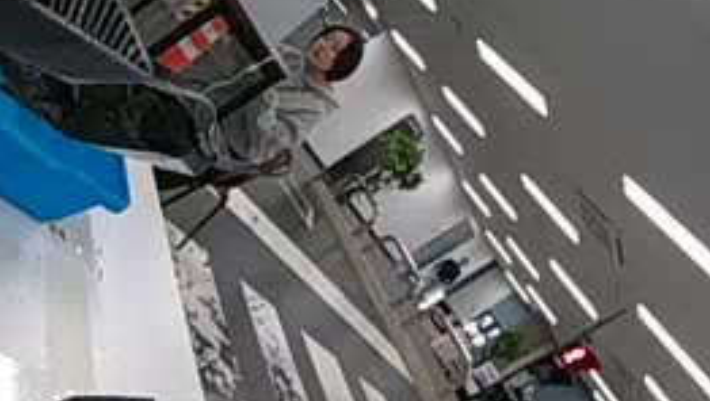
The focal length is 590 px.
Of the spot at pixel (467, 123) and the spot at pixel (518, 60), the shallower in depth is the spot at pixel (518, 60).
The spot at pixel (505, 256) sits 8.10 m from the camera.
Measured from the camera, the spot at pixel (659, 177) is 4.11 m away.
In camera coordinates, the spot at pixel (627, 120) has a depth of 4.07 m.
